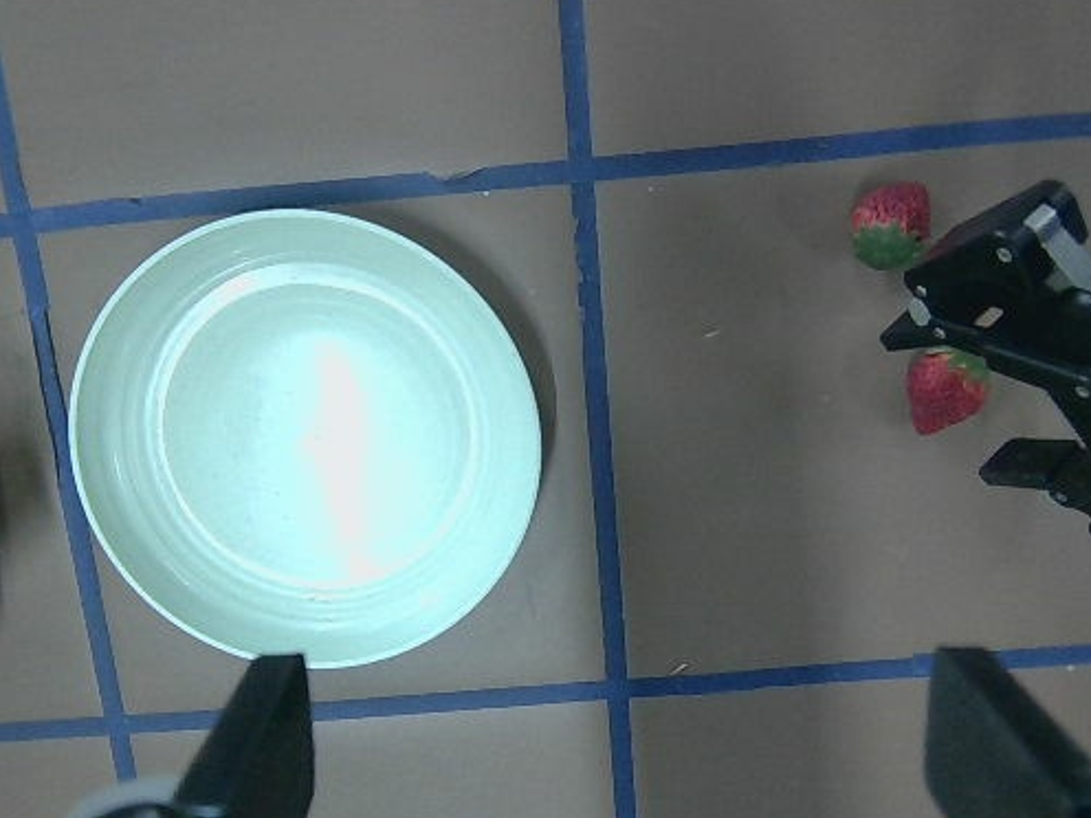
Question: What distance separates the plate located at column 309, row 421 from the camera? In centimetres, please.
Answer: From the lens, the plate located at column 309, row 421 is about 44.7 cm away.

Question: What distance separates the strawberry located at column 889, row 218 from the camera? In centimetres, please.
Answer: From the lens, the strawberry located at column 889, row 218 is about 40.9 cm away.

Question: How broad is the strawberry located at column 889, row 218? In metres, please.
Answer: The strawberry located at column 889, row 218 measures 0.030 m across.

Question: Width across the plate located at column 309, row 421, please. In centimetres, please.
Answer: The true width of the plate located at column 309, row 421 is 19.7 cm.

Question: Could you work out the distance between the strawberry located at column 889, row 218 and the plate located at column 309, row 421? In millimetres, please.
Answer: The 3D distance between the strawberry located at column 889, row 218 and the plate located at column 309, row 421 comes to 255 mm.

